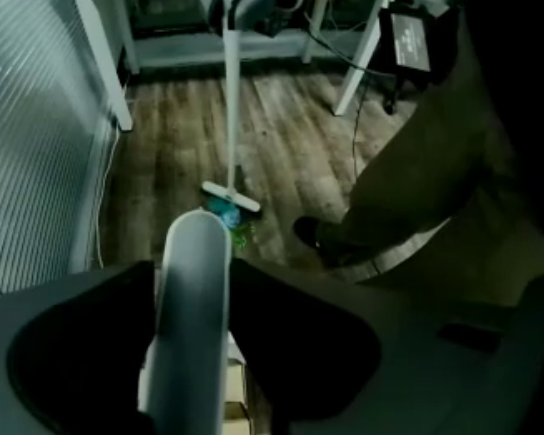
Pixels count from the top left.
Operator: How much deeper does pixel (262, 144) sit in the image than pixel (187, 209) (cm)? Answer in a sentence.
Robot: That's about 19.5 centimeters.
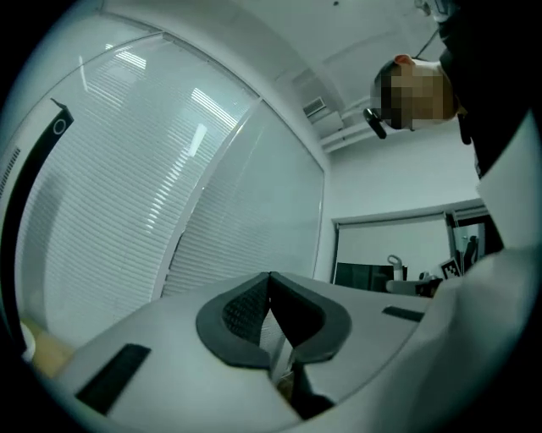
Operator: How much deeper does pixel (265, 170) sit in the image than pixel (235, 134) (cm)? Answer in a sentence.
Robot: That's about 14.2 centimeters.
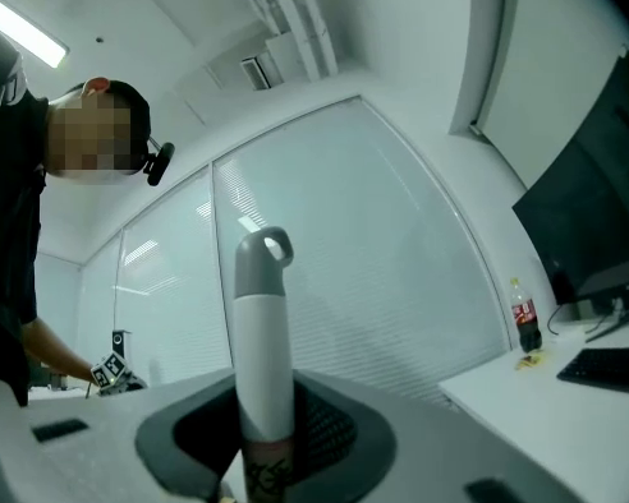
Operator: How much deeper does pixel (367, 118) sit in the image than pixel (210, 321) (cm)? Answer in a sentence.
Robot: That's about 20.8 centimeters.
